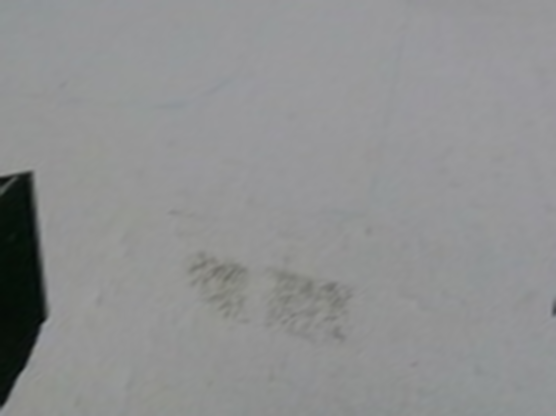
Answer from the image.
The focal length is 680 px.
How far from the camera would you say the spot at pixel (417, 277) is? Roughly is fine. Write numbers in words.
Twenty centimetres
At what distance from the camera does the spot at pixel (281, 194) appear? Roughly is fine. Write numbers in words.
Twenty-four centimetres
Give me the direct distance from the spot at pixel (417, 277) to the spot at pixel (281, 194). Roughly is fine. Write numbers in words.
Six centimetres
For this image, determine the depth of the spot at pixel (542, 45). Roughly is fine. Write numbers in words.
Thirty-two centimetres
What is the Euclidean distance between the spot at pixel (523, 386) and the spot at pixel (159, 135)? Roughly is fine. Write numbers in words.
Sixteen centimetres
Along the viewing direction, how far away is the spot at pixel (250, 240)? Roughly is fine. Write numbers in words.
Twenty-two centimetres
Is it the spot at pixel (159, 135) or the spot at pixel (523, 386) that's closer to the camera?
The spot at pixel (523, 386)
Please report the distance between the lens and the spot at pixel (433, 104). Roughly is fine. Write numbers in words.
Twenty-eight centimetres
